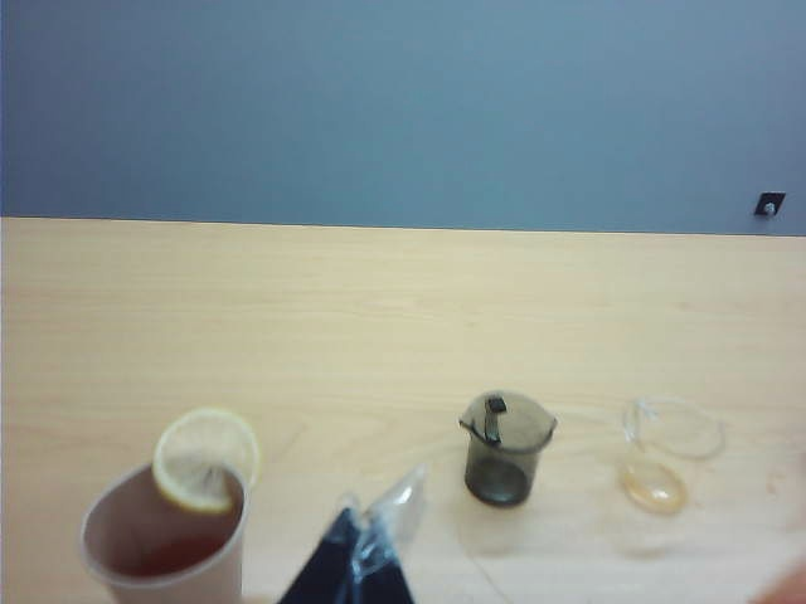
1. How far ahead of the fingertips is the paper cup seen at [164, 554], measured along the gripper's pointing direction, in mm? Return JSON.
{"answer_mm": 144}
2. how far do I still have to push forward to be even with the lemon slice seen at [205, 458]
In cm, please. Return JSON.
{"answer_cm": 16.2}
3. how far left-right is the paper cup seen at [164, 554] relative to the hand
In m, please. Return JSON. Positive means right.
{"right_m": -0.130}
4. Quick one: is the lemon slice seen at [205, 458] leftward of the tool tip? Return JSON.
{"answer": true}
